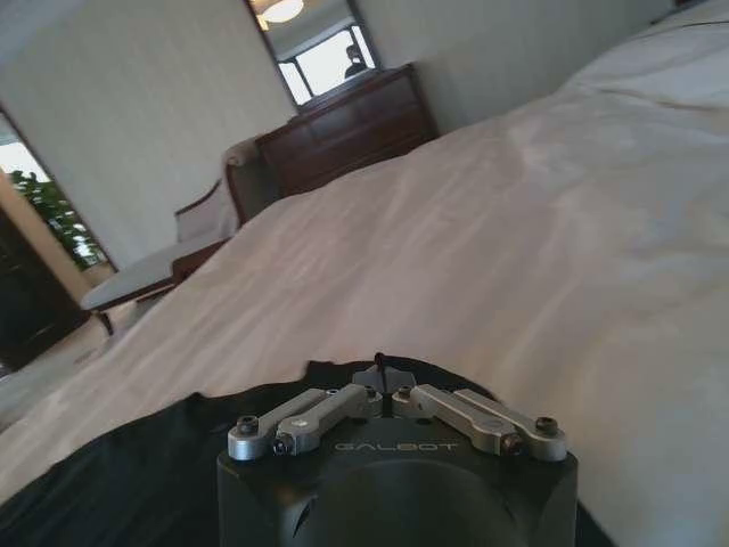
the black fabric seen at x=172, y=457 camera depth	17.1 in
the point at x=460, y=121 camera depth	128.2 in
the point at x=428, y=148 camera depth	51.9 in
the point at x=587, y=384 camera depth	12.2 in
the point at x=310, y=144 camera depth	118.7 in
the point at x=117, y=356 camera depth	31.1 in
